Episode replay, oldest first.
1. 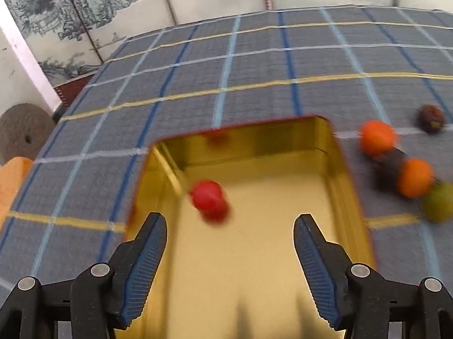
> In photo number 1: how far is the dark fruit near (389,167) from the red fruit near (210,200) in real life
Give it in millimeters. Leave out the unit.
160
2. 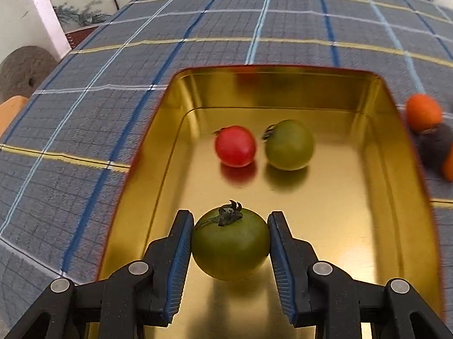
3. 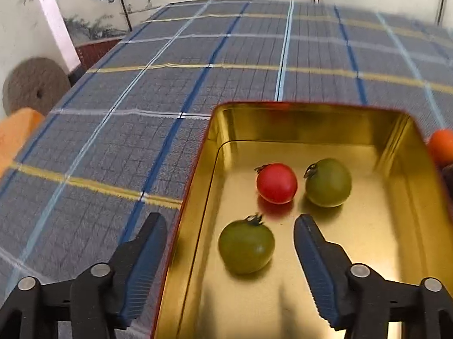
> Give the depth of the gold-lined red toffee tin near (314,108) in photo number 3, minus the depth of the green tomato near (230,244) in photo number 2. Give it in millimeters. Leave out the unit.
111
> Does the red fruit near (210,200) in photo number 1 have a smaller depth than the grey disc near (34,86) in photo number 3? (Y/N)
Y
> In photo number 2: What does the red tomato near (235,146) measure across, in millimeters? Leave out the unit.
30
